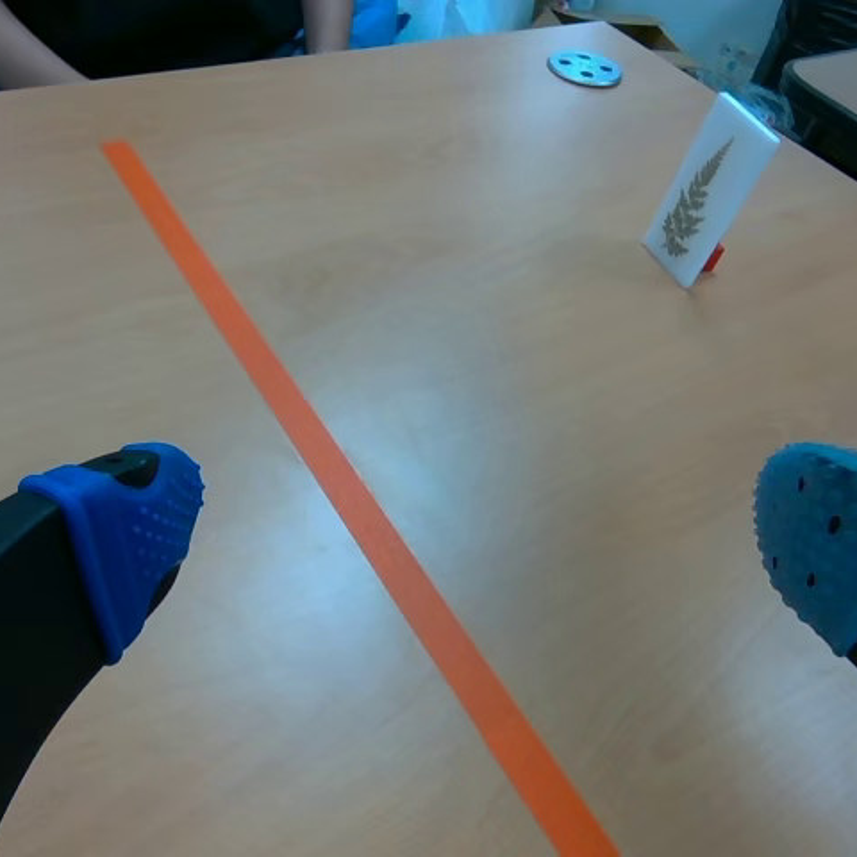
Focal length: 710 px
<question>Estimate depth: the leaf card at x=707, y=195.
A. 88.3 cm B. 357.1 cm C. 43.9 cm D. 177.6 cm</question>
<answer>C</answer>
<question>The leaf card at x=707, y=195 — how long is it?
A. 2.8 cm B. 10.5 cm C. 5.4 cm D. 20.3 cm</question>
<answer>B</answer>
